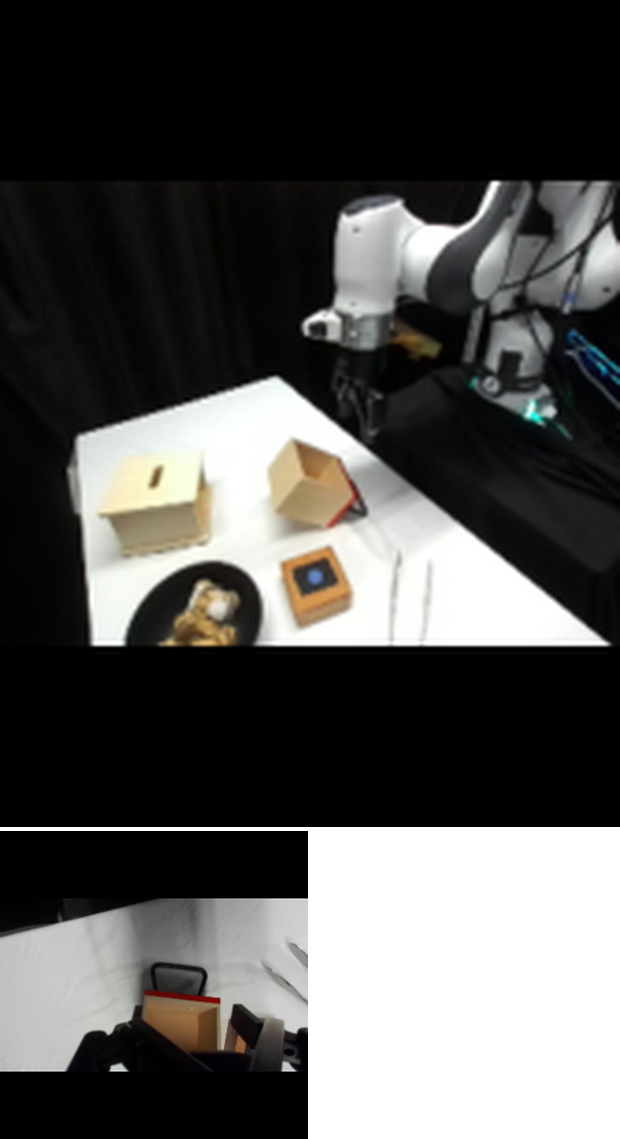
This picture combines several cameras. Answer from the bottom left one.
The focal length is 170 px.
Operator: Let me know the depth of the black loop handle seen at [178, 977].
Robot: It's roughly 12.4 inches from the lens.
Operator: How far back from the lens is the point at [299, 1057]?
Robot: That's 3.9 inches.
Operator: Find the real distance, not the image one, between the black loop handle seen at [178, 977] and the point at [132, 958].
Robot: About 3.6 inches.
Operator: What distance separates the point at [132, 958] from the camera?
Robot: Looks like 12.0 inches.
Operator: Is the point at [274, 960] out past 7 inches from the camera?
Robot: yes
